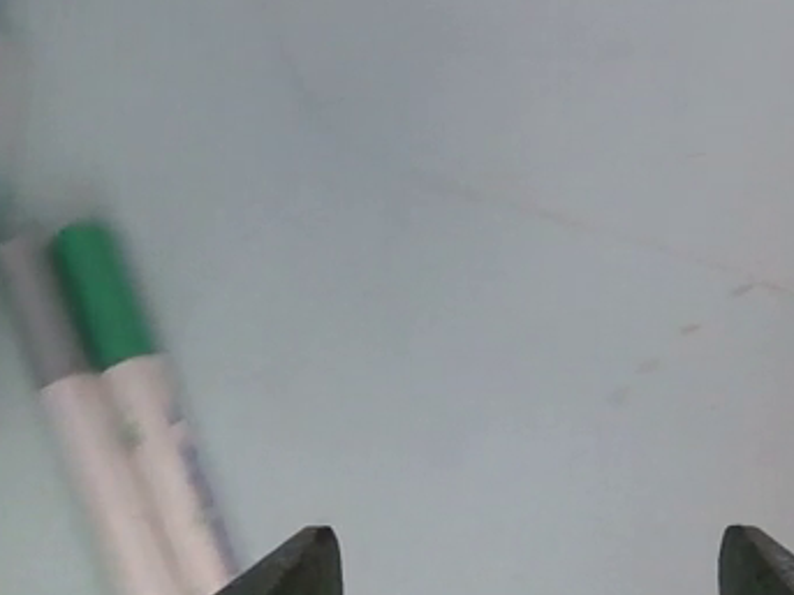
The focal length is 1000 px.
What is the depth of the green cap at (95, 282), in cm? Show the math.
Physical size ≈ 3.0 cm
Edges: (74, 226), (125, 361)
Size in the image = √((125 − 74)² + (361 − 226)²) = 144 px
Depth = focal length × physical size ÷ size in the image = 1000 × 3.0 ÷ 144 = 20.8 cm
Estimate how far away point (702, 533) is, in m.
0.26
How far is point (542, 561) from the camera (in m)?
0.25
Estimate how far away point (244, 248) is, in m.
0.23
